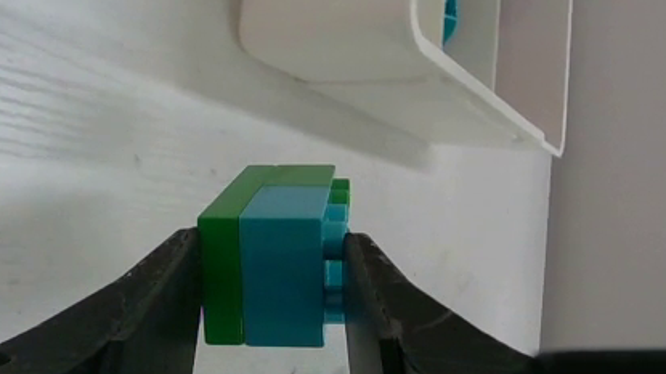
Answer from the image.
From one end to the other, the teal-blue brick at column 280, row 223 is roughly 4.0cm.
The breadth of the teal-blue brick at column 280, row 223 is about 1.8cm.
